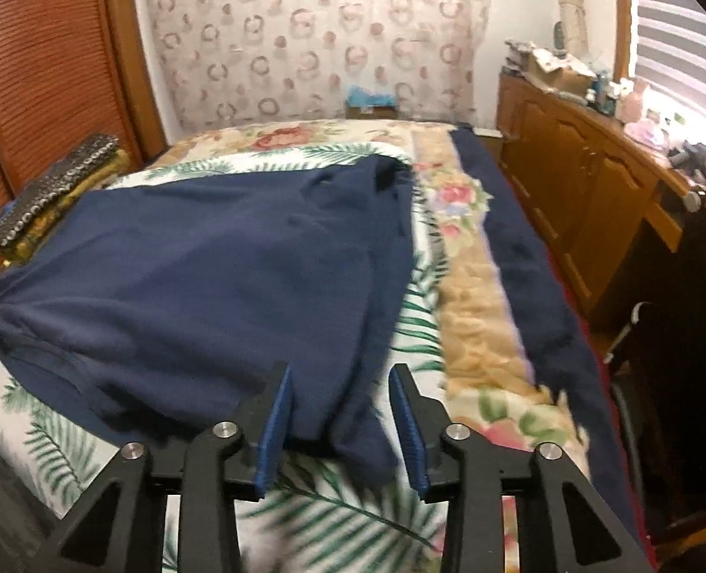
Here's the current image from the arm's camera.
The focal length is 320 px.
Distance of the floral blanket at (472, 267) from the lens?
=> 619 mm.
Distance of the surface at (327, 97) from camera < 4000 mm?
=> Yes.
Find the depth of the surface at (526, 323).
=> 503 mm.
